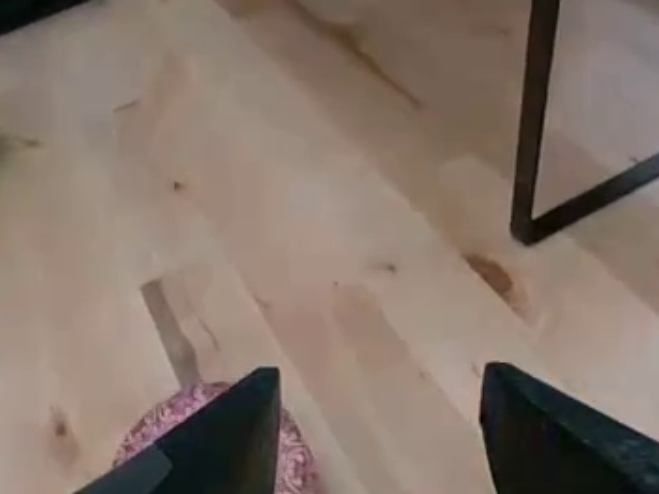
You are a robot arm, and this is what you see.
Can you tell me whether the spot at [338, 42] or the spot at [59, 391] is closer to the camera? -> The spot at [59, 391].
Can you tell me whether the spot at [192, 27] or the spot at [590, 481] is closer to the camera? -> The spot at [590, 481].
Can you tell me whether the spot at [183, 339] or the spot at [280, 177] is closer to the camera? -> The spot at [183, 339].
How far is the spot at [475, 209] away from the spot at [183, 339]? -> 14.6 cm.
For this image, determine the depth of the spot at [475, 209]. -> 28.6 cm.
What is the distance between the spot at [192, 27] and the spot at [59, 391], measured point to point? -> 29.7 cm.
